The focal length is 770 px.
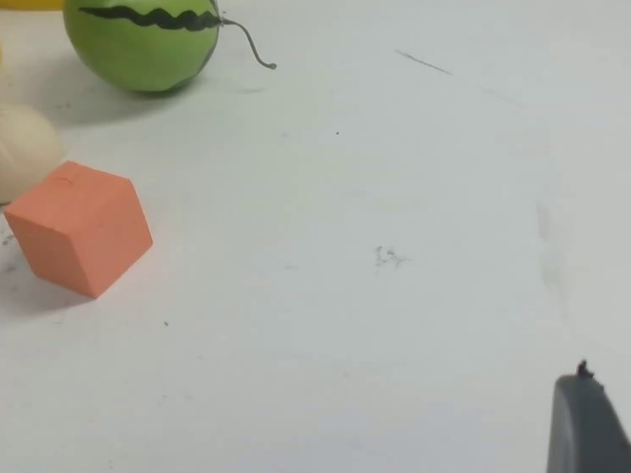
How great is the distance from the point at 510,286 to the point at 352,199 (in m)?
0.08

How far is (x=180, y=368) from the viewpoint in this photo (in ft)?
0.93

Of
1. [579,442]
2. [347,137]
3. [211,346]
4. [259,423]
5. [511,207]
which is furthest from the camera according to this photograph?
[347,137]

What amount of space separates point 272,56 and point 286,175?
109 mm

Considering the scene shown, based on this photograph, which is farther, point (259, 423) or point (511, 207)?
point (511, 207)

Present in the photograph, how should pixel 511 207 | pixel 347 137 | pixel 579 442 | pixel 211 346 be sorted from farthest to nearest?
pixel 347 137
pixel 511 207
pixel 211 346
pixel 579 442

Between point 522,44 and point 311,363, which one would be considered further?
point 522,44

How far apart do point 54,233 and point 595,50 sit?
0.29 metres

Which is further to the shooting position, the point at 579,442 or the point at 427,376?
the point at 427,376

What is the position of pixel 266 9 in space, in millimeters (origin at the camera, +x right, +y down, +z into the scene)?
(-30, -140, 482)

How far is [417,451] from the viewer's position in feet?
0.80

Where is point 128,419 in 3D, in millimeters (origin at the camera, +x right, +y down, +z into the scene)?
(-64, 63, 268)

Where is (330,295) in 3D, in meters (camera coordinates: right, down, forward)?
(0.006, 0.023, 0.298)

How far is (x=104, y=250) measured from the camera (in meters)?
0.31

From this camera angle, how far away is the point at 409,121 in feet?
1.24

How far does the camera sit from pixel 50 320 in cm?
30.7

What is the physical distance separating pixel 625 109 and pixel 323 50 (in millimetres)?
168

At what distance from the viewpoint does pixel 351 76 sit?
1.355 feet

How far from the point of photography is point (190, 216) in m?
0.34

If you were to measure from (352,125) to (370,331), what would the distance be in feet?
0.44

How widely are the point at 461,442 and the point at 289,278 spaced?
99mm

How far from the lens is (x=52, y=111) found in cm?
42.1

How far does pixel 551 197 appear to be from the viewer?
1.065 feet
